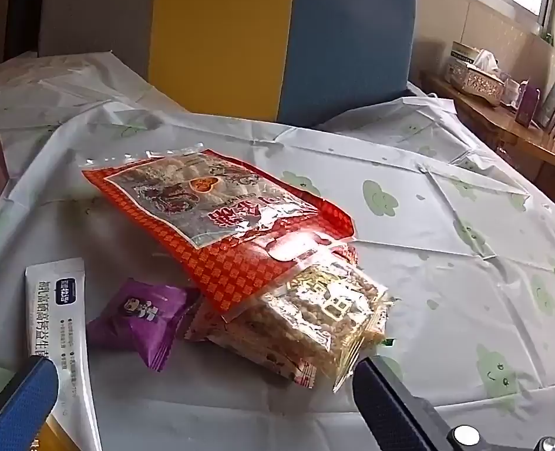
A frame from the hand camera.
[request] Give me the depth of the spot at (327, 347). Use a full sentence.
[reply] The spot at (327, 347) sits 0.19 metres from the camera.
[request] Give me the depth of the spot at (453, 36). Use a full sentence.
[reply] The spot at (453, 36) sits 1.18 metres from the camera.
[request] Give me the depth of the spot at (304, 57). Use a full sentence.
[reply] The spot at (304, 57) sits 0.92 metres from the camera.
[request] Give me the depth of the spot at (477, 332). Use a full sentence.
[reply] The spot at (477, 332) sits 0.27 metres from the camera.
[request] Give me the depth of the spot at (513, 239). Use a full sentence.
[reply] The spot at (513, 239) sits 0.42 metres from the camera.
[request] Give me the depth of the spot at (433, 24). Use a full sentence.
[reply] The spot at (433, 24) sits 1.16 metres from the camera.
